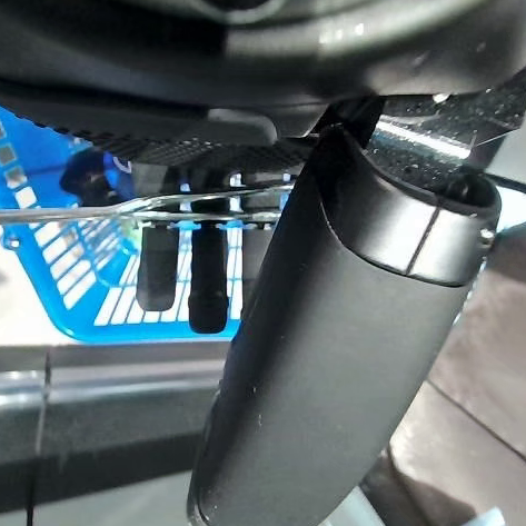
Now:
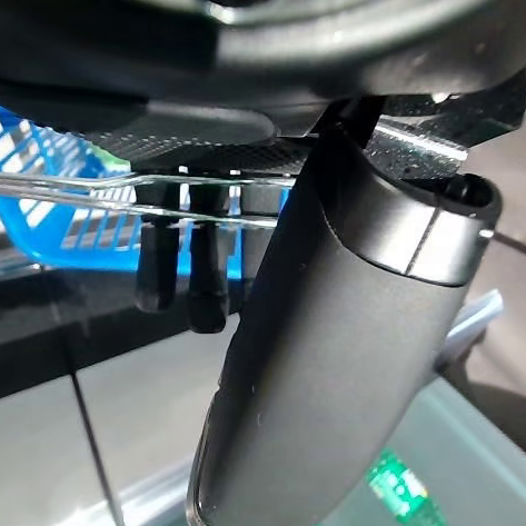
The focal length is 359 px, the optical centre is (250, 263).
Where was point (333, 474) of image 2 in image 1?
moved
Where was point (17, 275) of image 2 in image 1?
[17, 399]
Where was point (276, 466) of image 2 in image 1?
moved
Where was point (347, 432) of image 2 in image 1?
moved
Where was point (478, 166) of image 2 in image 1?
[483, 365]
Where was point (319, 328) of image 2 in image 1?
moved
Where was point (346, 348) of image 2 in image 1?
moved
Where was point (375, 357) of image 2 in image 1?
moved
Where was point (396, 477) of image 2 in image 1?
out of view
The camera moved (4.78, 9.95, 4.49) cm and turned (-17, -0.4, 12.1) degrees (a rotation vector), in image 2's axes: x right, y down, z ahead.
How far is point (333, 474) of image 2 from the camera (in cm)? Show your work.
Match in image 1: it moved, so can't triangulate
Depth ≈ 9.1 cm
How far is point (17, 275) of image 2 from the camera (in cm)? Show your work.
Match in image 1: (17, 399)
Lens distortion: small
Without the rotation = (17, 399) rotated by (17, 0.4, -12.1) degrees = (59, 328)
Parallax in y = 328 − 275 = 53 px
Pixels from centre = 328 − 263 = 65 px
Depth = (focal length × move down − pixels from centre × move ahead) ÷ parallax = (359 × 9.95 − 65 × 4.49) ÷ 53 = (3572.05 − 291.85) ÷ 53 = 3280.2 ÷ 53 = 61.9 cm
